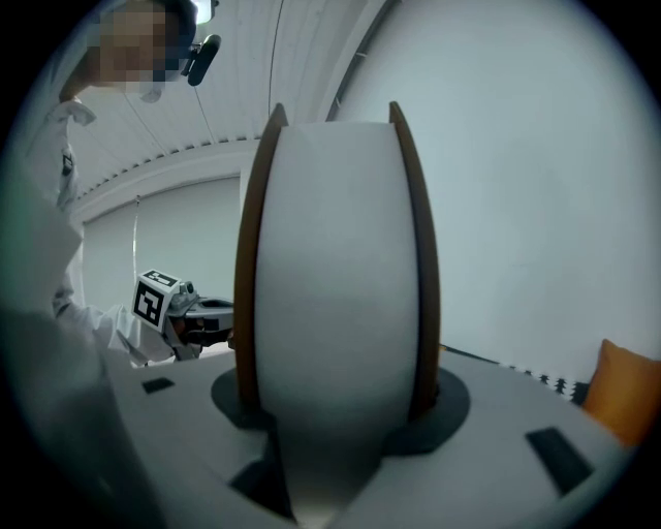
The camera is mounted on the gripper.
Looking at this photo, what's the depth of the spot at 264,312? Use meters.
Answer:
0.056
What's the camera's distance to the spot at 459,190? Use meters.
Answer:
0.496
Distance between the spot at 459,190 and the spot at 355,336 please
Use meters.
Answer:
0.745
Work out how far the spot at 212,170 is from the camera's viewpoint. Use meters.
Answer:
1.718
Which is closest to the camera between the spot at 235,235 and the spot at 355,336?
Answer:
spot at 355,336
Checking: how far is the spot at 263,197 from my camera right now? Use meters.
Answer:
0.060
